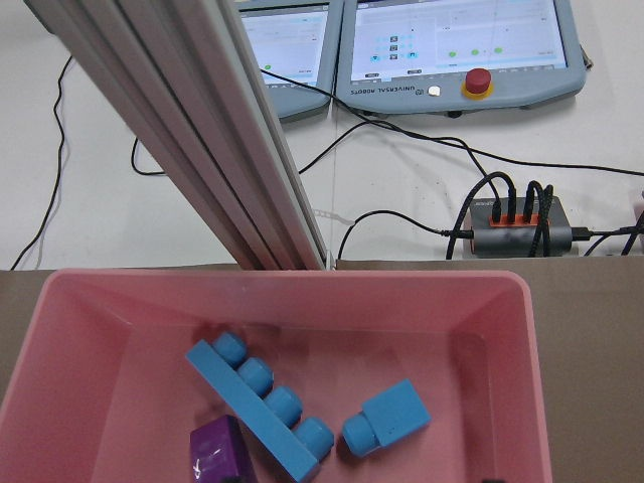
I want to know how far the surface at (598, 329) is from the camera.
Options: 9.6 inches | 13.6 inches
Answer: 13.6 inches
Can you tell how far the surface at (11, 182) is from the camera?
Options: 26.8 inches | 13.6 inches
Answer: 26.8 inches
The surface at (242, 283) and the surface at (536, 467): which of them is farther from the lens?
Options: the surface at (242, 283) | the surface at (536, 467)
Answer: the surface at (242, 283)
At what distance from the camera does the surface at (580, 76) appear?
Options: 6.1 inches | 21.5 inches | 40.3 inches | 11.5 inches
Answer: 21.5 inches
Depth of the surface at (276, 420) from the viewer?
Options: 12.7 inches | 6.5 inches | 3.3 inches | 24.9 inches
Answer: 12.7 inches
